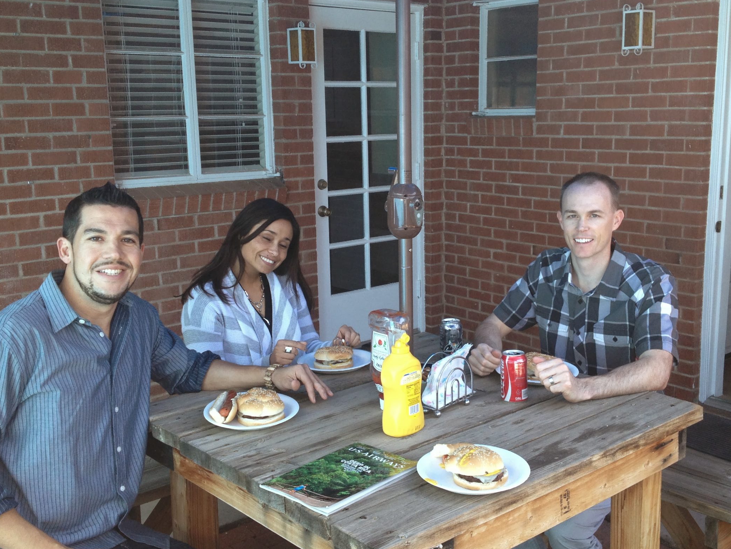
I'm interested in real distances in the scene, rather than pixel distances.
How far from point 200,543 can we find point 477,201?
359cm

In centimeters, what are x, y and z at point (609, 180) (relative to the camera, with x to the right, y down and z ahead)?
(80, -31, 262)

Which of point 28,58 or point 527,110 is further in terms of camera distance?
point 527,110

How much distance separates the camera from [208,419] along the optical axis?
2.08m

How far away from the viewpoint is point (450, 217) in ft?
18.7

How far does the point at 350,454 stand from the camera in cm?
185

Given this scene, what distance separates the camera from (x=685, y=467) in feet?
8.79

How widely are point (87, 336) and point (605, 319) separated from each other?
5.11 ft

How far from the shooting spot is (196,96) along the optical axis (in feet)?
14.9

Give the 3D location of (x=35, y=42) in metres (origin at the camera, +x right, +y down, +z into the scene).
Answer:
(-1.56, -1.10, 3.88)

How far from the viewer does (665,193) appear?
434cm

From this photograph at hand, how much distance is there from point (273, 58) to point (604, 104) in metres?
1.93

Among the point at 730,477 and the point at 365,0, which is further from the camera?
the point at 365,0

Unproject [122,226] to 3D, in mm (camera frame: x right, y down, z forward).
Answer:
(-608, -120, 2055)

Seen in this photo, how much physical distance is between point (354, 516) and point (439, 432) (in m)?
0.46

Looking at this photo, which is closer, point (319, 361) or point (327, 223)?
point (319, 361)

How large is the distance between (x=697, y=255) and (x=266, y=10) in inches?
109

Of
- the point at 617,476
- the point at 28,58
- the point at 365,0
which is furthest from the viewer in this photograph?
the point at 365,0

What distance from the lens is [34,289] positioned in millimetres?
4051

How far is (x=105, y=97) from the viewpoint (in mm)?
4128

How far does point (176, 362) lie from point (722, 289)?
10.6 feet

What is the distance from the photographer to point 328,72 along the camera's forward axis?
5.03 m

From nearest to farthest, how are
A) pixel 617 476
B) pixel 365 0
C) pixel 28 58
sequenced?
pixel 617 476 < pixel 28 58 < pixel 365 0
